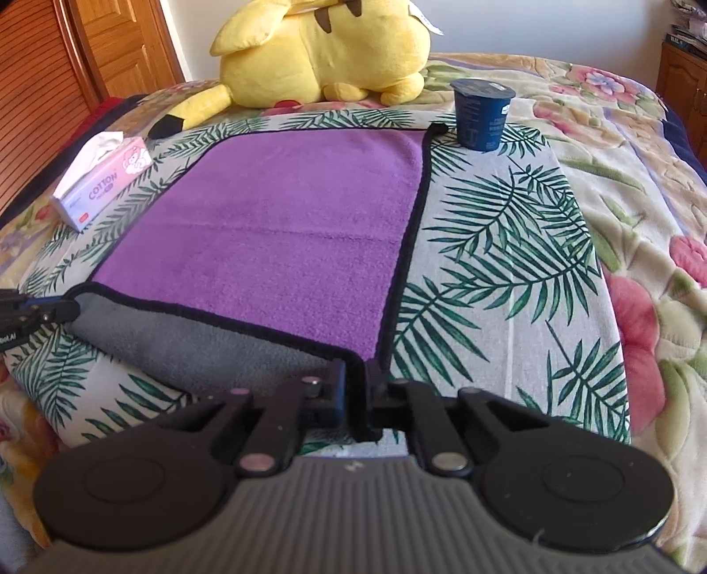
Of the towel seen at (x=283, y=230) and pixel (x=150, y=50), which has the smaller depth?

towel seen at (x=283, y=230)

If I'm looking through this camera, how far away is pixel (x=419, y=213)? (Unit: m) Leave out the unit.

0.25

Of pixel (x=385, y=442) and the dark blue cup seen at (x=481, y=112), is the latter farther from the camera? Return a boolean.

True

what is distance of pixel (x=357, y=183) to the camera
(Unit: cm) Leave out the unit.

28

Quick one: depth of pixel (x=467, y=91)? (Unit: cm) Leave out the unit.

27

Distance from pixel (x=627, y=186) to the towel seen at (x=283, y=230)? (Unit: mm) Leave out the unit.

398

